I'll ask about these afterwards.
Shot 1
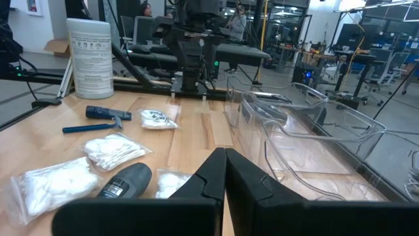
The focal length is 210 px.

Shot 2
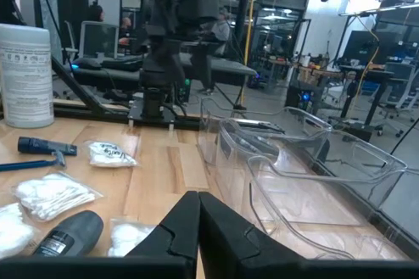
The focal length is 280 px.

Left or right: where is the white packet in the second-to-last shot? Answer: left
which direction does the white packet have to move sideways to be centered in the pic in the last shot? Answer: right
